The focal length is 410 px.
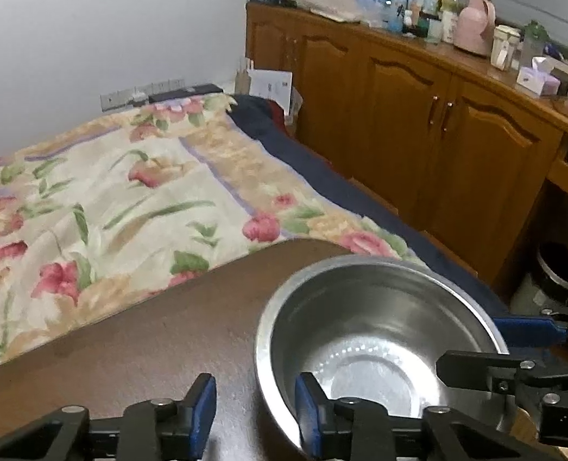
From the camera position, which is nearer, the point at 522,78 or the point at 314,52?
the point at 522,78

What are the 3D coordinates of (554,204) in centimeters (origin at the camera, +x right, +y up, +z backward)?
(86.6, 11.5, -108.5)

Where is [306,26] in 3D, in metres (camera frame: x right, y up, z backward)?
(0.103, 0.862, -1.541)

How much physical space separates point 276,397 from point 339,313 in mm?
76

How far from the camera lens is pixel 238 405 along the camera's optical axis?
0.615 feet

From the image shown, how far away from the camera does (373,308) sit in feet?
0.71

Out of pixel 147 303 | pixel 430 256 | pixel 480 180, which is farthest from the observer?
pixel 480 180

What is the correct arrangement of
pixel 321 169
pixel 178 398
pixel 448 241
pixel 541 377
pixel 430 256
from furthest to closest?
pixel 448 241 → pixel 321 169 → pixel 430 256 → pixel 178 398 → pixel 541 377

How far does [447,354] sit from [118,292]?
0.53 metres

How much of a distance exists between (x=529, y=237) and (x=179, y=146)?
1064 mm

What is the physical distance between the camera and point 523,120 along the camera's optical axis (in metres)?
0.96

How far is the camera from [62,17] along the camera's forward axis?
52.26 inches

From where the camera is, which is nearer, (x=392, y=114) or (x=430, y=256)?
(x=430, y=256)

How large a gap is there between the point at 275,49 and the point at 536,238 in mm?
1353

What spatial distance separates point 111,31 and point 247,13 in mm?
677

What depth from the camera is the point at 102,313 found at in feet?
1.80

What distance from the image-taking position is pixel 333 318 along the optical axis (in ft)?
0.69

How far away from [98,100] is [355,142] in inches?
45.06

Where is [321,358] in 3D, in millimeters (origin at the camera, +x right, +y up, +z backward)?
(20, -66, -202)

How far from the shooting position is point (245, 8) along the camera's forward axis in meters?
1.81

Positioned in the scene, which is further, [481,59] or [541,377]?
[481,59]

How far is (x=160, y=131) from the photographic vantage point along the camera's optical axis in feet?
3.27

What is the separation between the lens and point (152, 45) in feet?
5.44
